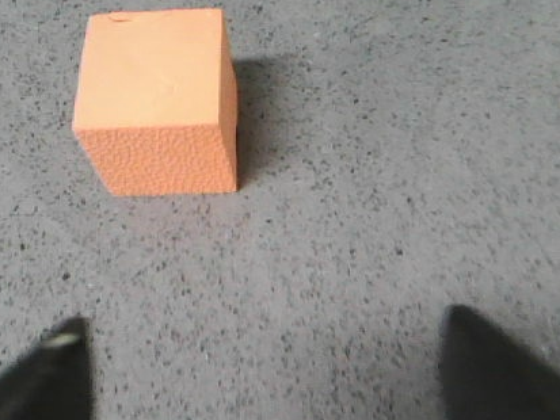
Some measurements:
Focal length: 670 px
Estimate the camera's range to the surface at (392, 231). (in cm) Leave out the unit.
30.3
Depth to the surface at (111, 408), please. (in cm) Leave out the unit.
27.4
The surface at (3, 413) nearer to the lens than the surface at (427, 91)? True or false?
true
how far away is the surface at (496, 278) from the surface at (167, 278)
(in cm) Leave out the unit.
14.3
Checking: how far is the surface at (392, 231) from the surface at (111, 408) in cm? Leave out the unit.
14.1
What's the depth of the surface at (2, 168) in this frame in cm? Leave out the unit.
32.8
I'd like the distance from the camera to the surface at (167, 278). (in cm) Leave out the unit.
29.8
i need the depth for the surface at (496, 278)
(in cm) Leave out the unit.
29.1
